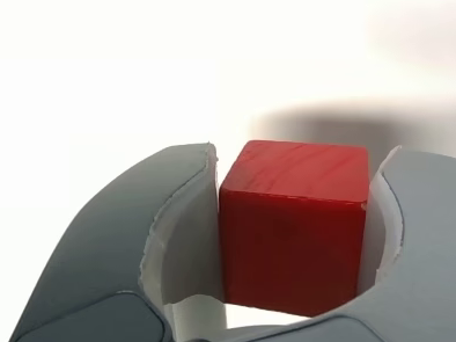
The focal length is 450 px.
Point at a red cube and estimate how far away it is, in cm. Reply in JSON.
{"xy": [303, 247], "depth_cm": 11.9}
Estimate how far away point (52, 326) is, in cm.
7.2
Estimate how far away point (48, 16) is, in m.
0.23
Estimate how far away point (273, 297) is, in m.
0.13
